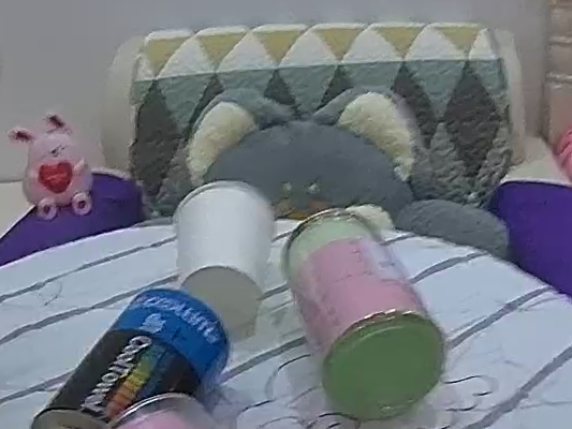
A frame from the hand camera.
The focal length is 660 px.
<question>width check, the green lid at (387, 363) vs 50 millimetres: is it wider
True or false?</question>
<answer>true</answer>
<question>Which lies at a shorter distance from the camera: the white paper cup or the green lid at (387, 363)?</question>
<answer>The green lid sits closer.</answer>
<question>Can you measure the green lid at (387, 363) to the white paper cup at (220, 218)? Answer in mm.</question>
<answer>168 millimetres</answer>
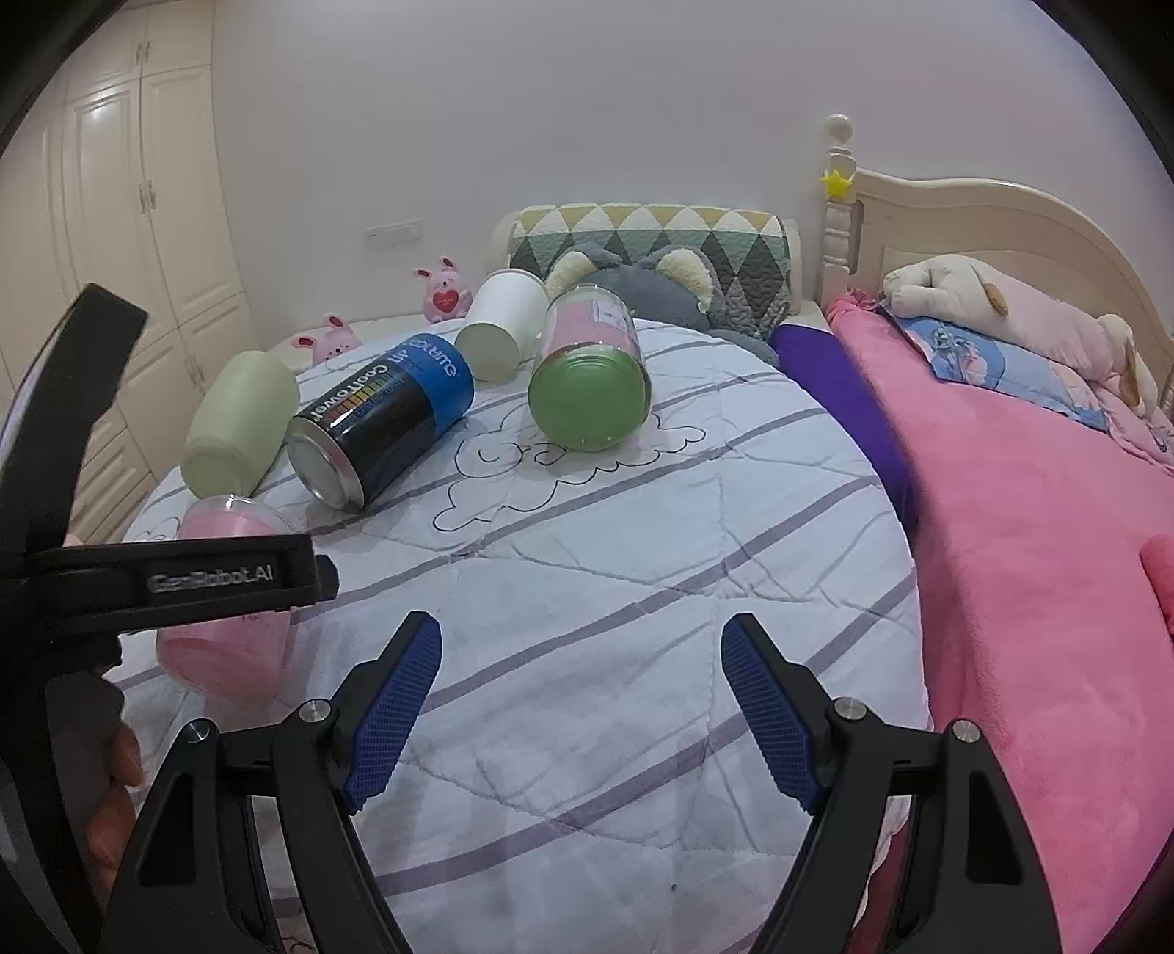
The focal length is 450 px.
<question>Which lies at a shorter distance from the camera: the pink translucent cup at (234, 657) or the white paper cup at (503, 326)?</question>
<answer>The pink translucent cup sits closer.</answer>
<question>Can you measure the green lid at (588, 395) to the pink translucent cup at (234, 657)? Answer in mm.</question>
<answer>200 millimetres</answer>
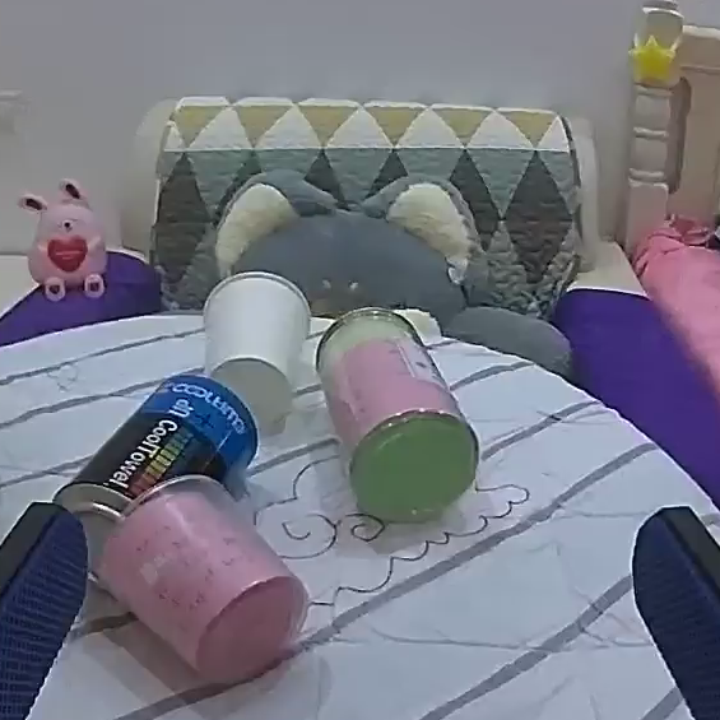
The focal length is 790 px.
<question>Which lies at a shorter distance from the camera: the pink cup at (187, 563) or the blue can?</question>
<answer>The pink cup sits closer.</answer>
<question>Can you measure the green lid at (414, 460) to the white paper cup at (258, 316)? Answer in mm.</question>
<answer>162 millimetres</answer>
